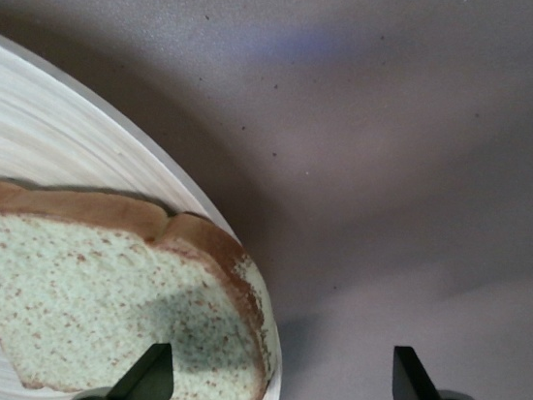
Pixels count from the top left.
Which vertical edge of the frame is not the closest one to the bread @ (105, 276), left or right? Answer: right
A crop window starts centred on the image; to move it farther from the bread @ (105, 276), should it slide right or left? Answer: right
Which side should I shove the plate @ (61, 136) from, left or right, so it slides out of the frame across the more distant side edge? Answer: left
Is the left half of the image free of the part of the plate @ (61, 136)? Answer: no
